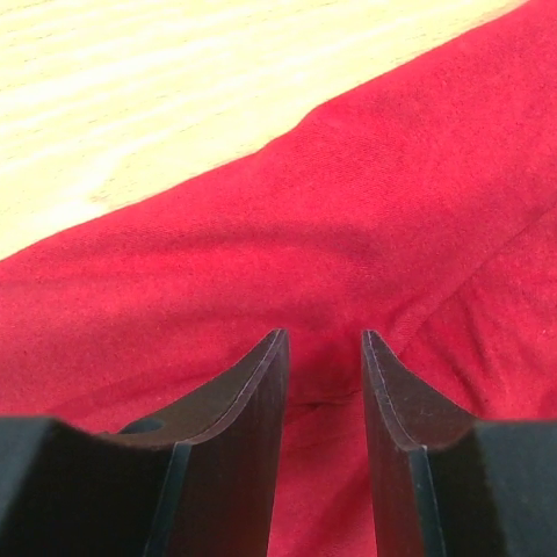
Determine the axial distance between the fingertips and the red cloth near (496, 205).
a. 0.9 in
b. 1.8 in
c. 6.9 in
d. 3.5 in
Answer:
b.
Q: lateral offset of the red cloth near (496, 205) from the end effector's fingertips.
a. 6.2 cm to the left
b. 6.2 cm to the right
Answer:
b.
